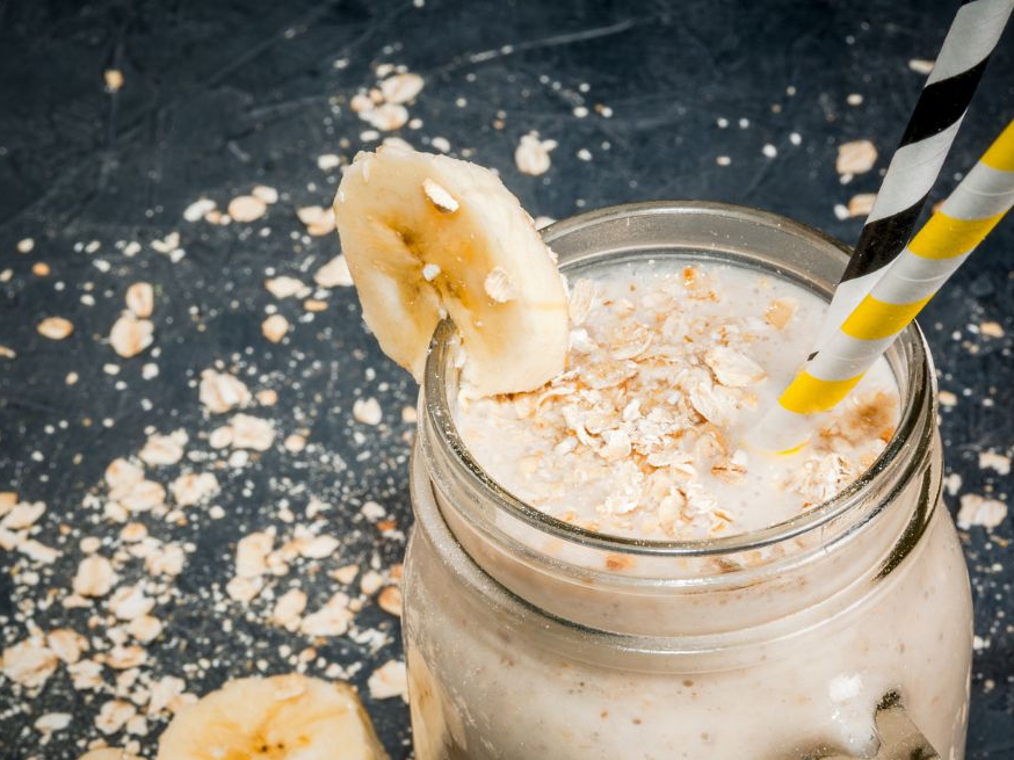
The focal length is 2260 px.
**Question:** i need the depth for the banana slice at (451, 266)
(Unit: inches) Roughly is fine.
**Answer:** 12

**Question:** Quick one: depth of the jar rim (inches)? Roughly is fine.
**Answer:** 11

